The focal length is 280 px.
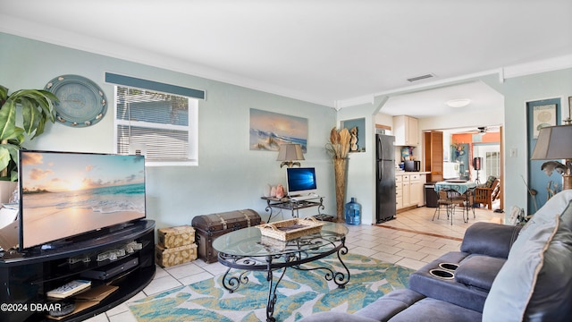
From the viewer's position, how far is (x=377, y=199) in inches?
216

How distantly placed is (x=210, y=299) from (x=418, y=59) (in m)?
3.55

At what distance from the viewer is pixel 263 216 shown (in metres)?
4.50

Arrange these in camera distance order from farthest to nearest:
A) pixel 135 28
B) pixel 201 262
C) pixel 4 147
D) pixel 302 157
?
pixel 302 157 → pixel 201 262 → pixel 135 28 → pixel 4 147

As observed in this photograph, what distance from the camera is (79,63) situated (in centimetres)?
286

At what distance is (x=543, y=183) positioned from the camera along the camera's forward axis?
11.7ft

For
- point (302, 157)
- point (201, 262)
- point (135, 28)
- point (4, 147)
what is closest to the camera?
point (4, 147)

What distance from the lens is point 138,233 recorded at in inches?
102

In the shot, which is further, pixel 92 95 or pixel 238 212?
pixel 238 212

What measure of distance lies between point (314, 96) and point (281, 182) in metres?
1.78

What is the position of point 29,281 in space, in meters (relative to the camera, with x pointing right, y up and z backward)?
(-1.82, -0.85, -1.98)

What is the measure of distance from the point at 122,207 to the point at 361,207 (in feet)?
13.6

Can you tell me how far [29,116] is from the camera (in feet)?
7.68

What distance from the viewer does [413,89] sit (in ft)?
15.4

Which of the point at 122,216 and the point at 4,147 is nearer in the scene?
the point at 4,147

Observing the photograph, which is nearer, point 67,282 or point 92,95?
point 67,282

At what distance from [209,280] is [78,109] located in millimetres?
2172

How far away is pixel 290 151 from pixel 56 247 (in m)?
2.78

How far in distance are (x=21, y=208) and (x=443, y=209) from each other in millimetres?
8056

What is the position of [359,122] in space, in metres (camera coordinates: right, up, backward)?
(1.46, 0.77, -5.53)

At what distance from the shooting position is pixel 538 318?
2.75 ft

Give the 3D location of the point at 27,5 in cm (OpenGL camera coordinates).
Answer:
(-213, 128, -231)

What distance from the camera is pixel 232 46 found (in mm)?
3084
